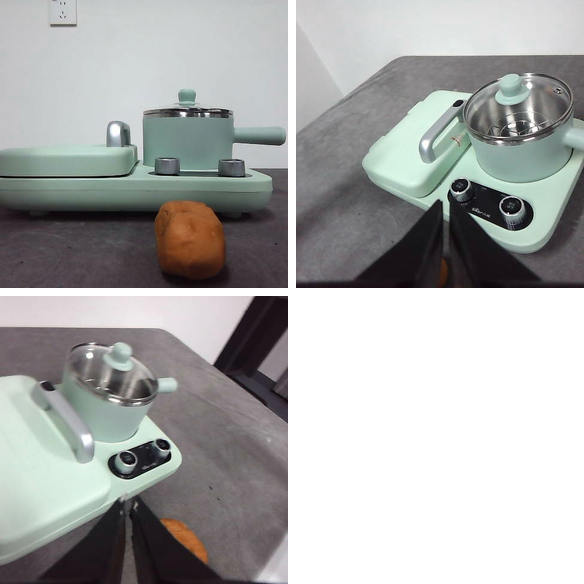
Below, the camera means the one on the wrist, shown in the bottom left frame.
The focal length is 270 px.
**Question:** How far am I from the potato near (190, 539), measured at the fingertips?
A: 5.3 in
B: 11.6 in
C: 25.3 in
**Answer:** B

